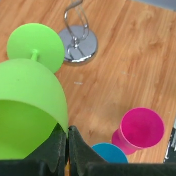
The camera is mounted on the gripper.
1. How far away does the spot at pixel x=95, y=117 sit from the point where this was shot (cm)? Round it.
Around 57 cm.
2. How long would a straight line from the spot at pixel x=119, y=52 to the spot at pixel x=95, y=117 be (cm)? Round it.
roughly 23 cm
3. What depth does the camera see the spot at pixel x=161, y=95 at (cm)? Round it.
The depth is 60 cm.
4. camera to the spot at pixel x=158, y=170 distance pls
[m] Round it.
I'd estimate 0.03 m.
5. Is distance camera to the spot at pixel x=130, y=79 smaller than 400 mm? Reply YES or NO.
NO
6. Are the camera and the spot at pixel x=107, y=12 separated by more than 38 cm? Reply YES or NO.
YES
